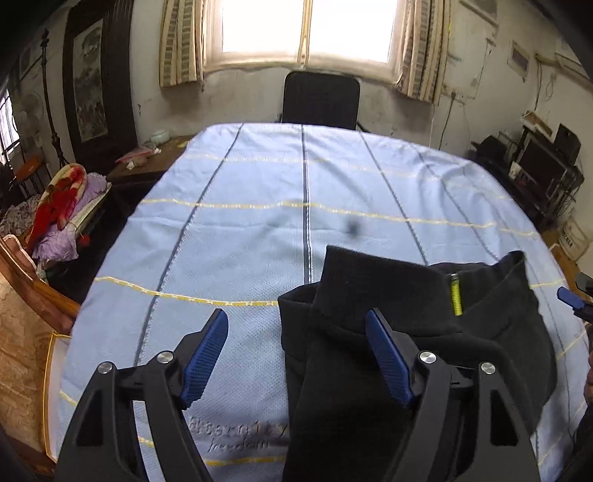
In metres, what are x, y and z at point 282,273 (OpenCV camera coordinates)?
(-0.016, 0.022, 0.243)

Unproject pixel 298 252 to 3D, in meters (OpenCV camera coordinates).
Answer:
(0.001, 0.000, 0.264)

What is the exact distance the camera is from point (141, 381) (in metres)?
0.060

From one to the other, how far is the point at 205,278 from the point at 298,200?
176 mm

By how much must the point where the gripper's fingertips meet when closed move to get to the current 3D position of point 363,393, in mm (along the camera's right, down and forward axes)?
(46, 62, 2)

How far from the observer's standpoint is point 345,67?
0.928 meters

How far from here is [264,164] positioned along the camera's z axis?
1.312 ft

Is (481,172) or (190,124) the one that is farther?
(190,124)

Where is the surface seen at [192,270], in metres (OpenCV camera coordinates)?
(-0.115, 0.020, 0.234)

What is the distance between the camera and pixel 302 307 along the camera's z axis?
0.175 metres

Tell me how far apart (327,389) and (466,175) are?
0.663m

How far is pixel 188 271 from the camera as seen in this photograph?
0.232 meters

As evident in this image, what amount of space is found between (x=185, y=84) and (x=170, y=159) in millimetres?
515

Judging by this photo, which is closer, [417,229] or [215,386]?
[215,386]

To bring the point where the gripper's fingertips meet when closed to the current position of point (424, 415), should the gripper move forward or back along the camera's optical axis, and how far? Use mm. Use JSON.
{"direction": "back", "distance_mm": 86}

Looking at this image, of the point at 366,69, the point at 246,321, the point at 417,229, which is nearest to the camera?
the point at 246,321

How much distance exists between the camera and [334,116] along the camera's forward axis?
1.102 meters

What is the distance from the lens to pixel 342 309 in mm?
155

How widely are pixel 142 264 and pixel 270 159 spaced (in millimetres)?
301

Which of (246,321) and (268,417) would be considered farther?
(246,321)

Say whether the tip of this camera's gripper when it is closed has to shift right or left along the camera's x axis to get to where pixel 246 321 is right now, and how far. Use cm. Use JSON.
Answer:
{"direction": "left", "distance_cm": 4.7}

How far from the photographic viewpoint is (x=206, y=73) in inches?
36.74

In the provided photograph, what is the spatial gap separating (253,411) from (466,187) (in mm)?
621

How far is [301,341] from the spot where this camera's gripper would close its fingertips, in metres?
0.053

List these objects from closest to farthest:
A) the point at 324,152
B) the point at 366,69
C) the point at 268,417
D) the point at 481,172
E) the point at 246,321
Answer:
1. the point at 268,417
2. the point at 246,321
3. the point at 324,152
4. the point at 481,172
5. the point at 366,69

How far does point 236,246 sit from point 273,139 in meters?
0.336

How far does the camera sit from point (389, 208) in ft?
1.113
